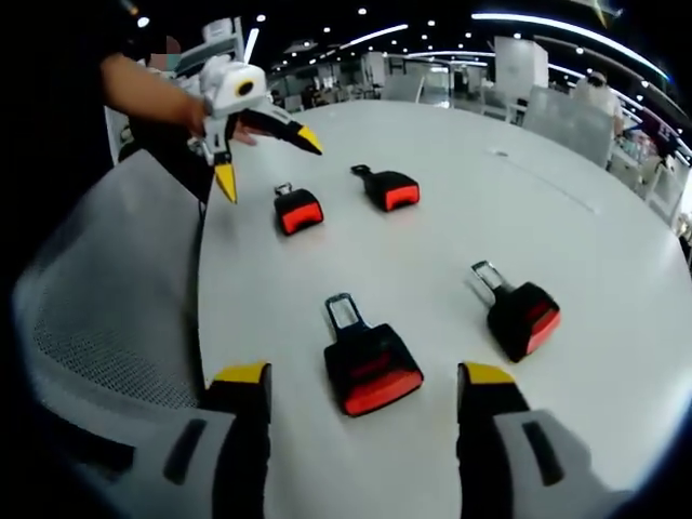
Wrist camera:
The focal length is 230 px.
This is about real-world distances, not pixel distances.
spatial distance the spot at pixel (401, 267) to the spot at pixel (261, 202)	250 millimetres
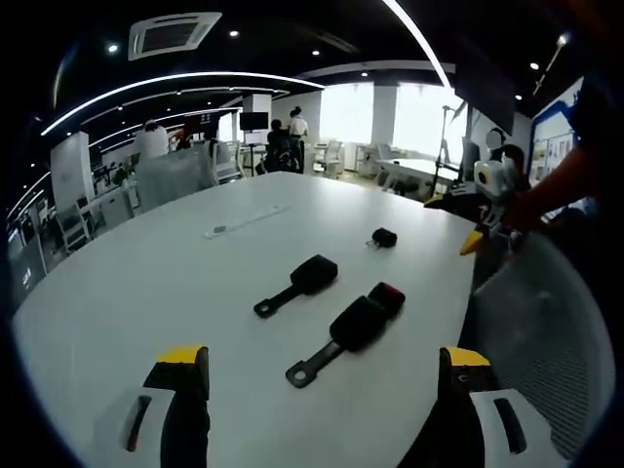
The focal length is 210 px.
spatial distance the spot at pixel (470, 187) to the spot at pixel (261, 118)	3990 millimetres
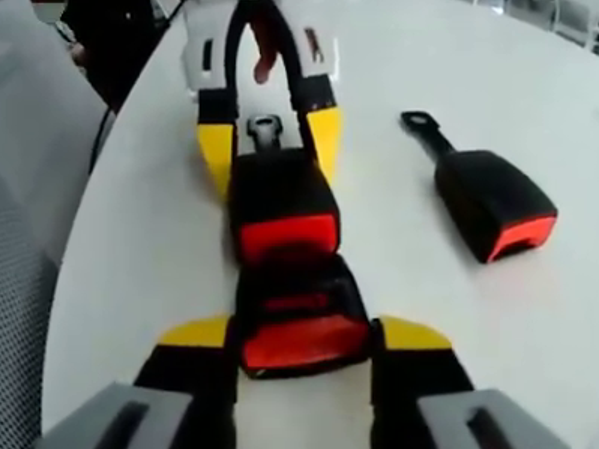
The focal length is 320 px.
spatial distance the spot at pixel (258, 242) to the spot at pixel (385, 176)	105 millimetres
